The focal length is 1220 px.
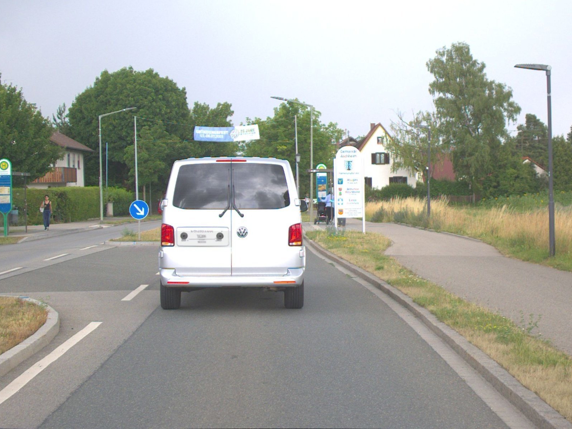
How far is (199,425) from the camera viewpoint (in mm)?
8038

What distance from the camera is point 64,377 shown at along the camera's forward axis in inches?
402

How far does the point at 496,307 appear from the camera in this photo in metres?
15.9

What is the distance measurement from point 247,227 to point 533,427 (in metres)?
7.20

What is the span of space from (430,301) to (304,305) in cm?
158

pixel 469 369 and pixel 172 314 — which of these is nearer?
pixel 469 369

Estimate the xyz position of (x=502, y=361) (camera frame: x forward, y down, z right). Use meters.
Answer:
(10.40, 1.24, 1.84)

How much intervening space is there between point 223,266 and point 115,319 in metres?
1.45

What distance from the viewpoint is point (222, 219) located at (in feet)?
48.9

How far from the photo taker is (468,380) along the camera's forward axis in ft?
32.8

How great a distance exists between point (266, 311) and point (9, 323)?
11.7 ft

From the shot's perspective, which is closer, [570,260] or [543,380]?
[543,380]

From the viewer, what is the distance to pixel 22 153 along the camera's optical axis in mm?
52936

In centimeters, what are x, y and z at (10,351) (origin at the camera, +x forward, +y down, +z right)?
(1112, 124, -250)

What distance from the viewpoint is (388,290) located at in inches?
761

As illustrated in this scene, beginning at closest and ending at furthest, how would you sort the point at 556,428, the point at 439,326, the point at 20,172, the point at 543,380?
the point at 556,428 → the point at 543,380 → the point at 439,326 → the point at 20,172

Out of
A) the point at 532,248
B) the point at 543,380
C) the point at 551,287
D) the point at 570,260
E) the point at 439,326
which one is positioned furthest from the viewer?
the point at 532,248

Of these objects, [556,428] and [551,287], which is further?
[551,287]

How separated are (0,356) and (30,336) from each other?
1184 millimetres

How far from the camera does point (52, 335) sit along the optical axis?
12.2 m

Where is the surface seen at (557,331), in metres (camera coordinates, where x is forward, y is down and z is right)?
(13.18, 1.25, 2.92)

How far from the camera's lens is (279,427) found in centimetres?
806

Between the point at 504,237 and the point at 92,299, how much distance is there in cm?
2025
